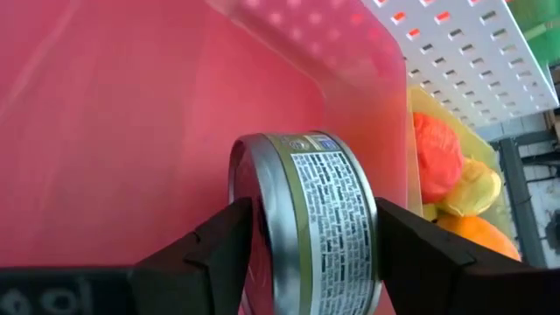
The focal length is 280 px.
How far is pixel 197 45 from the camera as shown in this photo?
0.174 meters

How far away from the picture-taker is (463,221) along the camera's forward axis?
0.727 ft

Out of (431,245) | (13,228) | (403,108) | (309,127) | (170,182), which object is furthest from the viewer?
(309,127)

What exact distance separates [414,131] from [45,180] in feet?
0.671

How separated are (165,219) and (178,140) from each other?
42 mm

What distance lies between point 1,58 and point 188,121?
0.078m

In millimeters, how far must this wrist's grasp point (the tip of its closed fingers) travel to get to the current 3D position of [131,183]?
85

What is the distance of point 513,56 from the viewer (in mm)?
200

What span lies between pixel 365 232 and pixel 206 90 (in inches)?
4.97

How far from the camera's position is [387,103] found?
0.642 ft

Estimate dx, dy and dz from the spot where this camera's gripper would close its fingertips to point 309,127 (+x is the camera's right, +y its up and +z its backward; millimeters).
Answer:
(11, 43, -114)

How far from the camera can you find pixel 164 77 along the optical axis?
15.5cm

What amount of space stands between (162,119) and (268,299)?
10.6cm

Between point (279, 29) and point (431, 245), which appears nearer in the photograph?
point (431, 245)

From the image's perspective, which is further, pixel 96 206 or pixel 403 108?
pixel 403 108

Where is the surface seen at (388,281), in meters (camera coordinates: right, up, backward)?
(0.033, -0.038, -0.088)

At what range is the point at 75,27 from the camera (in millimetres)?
132

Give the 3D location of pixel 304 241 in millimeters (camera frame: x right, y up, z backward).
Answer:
(7, -24, -83)

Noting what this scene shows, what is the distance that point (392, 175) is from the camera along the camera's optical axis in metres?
0.180

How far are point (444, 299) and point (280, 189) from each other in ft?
0.160

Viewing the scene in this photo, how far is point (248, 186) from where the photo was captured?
0.351ft

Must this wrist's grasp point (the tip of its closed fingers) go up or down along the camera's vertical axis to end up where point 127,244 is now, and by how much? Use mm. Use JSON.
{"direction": "down", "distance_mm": 20}

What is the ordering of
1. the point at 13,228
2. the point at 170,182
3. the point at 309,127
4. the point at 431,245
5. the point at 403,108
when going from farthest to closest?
the point at 309,127, the point at 403,108, the point at 170,182, the point at 13,228, the point at 431,245

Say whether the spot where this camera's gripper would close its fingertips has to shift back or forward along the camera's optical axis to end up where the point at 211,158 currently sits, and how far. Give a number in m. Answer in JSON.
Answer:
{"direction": "forward", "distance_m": 0.053}

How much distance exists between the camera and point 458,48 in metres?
0.201

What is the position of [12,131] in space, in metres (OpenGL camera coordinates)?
(-0.105, 0.010, -0.109)

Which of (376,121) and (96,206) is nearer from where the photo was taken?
(96,206)
